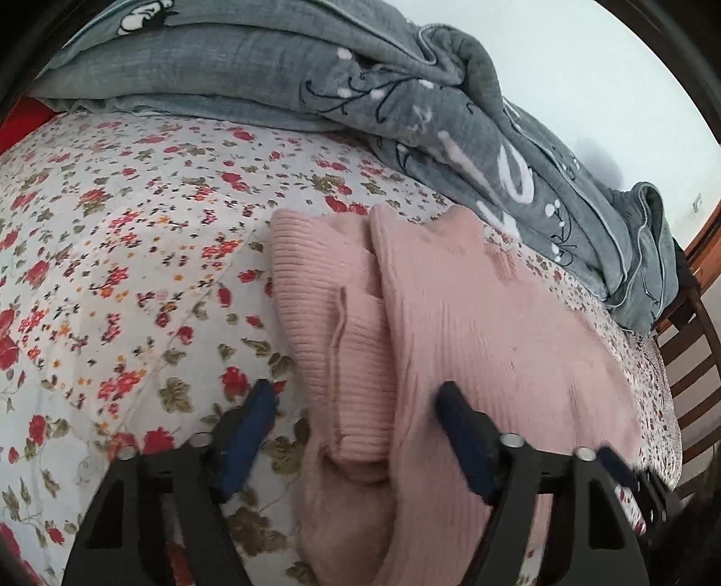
Q: Between the spot at pixel 283,199 and the spot at pixel 505,138, how much farther out is the latter? Roughly is fine.
A: around 87 mm
Q: depth of the floral bedsheet at pixel 135,271
Roughly is fine.
A: around 106 mm
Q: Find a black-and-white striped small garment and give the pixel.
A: black-and-white striped small garment not found
Q: Give a pixel on the scale, and its distance along the optical axis in mm.
A: can't see any scale
